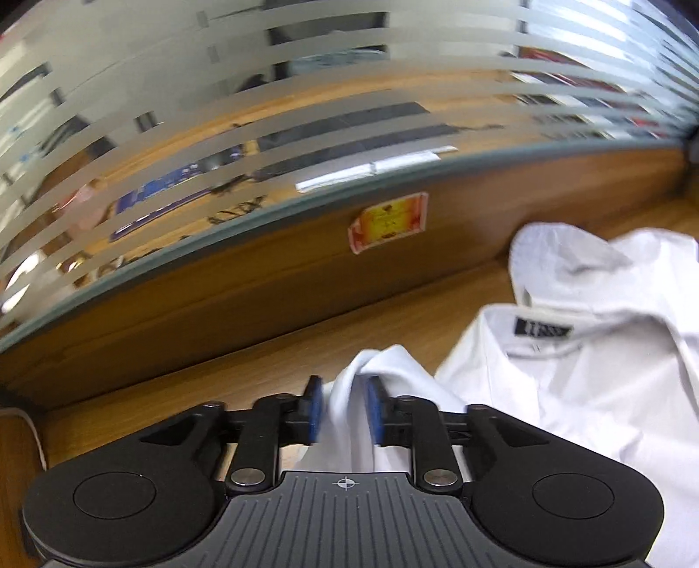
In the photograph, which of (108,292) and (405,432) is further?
(108,292)

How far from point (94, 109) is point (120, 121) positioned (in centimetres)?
2.1

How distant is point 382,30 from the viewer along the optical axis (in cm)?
15.4

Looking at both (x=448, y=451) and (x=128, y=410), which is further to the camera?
(x=128, y=410)

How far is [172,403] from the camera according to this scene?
0.304 meters

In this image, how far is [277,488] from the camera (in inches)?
2.13

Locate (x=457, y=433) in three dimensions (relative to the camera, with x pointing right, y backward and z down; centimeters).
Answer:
(3.1, -8.3, 3.9)

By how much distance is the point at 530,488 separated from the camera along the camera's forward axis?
0.047 meters

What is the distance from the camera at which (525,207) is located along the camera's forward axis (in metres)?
0.324

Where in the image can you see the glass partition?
(306, 109)

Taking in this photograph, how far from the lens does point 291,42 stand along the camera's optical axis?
0.146 metres

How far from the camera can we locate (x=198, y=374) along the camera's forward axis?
32.1 cm

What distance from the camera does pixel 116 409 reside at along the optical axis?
11.86 inches

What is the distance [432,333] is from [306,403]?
0.249 metres

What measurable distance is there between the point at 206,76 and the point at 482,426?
21.1cm

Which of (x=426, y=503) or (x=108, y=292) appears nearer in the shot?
(x=426, y=503)

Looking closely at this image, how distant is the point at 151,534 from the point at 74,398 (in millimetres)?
433

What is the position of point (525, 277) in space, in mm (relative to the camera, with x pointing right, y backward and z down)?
(199, -327, -20)
